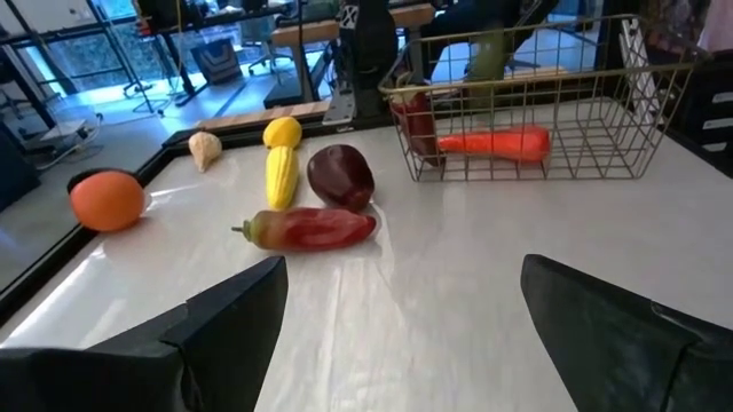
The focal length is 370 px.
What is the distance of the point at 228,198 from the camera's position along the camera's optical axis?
19.29 inches

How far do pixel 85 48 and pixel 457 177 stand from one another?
4973mm

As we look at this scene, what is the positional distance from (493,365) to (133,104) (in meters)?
4.745

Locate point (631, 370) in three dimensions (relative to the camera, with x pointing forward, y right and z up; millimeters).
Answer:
(67, 48, -29)

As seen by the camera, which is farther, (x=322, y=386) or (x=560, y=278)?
(x=322, y=386)

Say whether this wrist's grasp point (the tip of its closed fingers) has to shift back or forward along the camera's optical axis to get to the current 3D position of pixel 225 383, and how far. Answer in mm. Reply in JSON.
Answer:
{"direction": "back", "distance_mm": 37}

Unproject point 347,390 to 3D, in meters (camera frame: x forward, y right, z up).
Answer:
(0.247, -0.015, -0.121)

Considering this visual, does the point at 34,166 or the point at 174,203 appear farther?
the point at 34,166

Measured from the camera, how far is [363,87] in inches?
23.04

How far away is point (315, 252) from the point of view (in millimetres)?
369

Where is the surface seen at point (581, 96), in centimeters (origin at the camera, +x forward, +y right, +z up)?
(55.8, 32.0, 17.1)

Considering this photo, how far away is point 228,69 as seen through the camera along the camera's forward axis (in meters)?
4.089

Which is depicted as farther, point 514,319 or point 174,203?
point 174,203

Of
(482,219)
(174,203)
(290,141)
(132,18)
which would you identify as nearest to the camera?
(482,219)

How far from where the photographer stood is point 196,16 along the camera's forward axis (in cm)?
342.7

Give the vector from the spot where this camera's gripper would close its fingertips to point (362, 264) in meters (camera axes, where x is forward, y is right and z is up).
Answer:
(0.234, -0.017, -0.032)

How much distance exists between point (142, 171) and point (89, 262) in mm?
202

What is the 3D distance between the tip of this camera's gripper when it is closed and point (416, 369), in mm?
169

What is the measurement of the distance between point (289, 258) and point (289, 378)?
0.131 m

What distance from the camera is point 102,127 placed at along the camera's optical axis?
12.008 feet

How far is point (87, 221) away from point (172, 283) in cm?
16.9

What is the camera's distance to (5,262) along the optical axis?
196.2 centimetres

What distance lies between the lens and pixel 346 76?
0.591 m

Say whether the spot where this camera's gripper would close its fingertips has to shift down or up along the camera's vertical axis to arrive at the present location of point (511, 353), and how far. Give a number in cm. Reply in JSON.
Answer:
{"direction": "down", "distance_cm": 7.8}

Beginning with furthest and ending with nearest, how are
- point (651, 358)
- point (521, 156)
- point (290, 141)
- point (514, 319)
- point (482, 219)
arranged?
1. point (290, 141)
2. point (521, 156)
3. point (482, 219)
4. point (514, 319)
5. point (651, 358)

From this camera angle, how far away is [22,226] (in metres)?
2.285

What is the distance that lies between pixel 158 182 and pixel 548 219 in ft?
1.778
